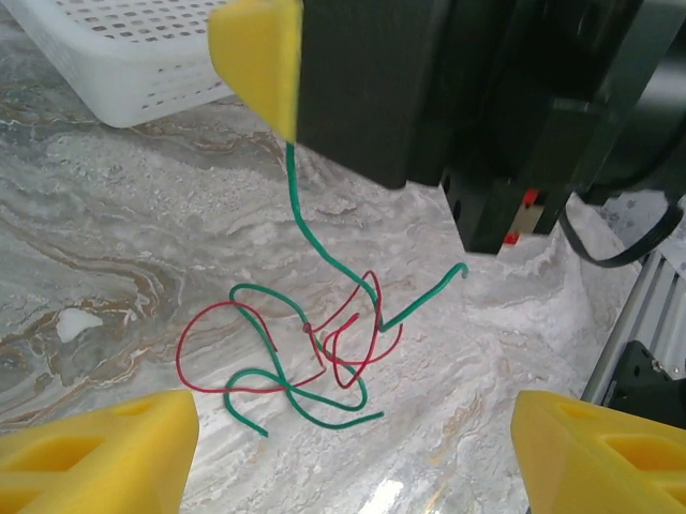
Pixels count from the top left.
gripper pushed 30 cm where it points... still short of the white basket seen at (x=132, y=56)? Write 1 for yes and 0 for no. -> 0
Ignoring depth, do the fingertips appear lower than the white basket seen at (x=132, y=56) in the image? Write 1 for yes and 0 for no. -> 1.
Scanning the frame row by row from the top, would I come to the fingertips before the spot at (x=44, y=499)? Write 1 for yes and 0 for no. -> 1.
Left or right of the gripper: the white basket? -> Left.
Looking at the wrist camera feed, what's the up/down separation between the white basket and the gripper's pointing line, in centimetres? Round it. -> Up by 7 cm.
